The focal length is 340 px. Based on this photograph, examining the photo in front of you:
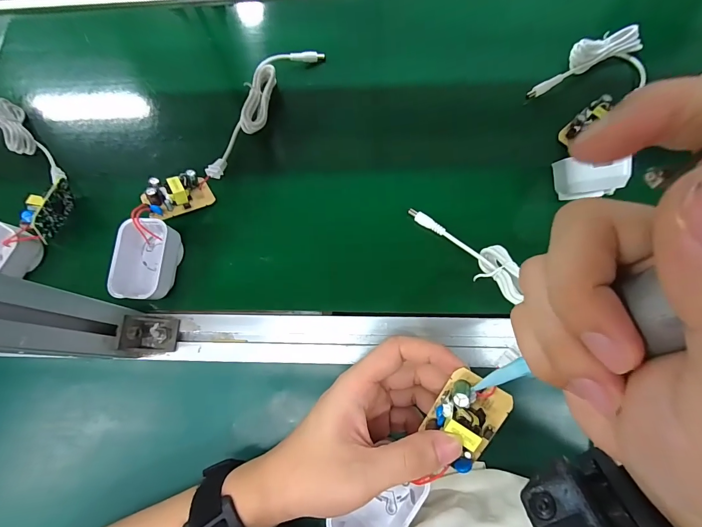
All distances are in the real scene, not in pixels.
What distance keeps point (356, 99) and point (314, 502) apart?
404mm

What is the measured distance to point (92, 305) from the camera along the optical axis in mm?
254

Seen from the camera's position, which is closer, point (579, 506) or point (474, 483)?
point (579, 506)

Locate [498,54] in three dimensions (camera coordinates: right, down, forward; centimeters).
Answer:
(20.7, -29.4, 48.4)

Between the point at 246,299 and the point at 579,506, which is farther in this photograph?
the point at 246,299

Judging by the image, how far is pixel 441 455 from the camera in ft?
0.637

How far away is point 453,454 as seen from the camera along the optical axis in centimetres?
19.5

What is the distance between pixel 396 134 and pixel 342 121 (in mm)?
69

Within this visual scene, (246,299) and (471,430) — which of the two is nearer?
(471,430)

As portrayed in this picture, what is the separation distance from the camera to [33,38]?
0.446m

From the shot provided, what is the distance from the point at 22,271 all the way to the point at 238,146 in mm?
235

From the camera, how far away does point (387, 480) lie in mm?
187

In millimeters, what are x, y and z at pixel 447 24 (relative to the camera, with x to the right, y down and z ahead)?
(137, -338, 487)

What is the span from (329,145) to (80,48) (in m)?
0.341

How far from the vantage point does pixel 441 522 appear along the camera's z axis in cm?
21.5

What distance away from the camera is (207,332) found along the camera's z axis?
0.996 ft

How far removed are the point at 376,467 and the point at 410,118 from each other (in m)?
0.381

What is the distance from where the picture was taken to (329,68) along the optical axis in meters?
0.528

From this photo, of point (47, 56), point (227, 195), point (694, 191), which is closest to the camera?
point (694, 191)

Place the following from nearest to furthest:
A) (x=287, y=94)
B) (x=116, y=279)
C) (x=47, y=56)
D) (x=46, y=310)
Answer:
(x=46, y=310) → (x=116, y=279) → (x=287, y=94) → (x=47, y=56)

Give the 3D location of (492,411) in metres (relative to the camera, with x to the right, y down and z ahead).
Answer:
(0.085, 0.089, 0.208)

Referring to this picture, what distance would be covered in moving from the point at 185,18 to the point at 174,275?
0.375 metres

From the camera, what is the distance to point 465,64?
1.649 ft
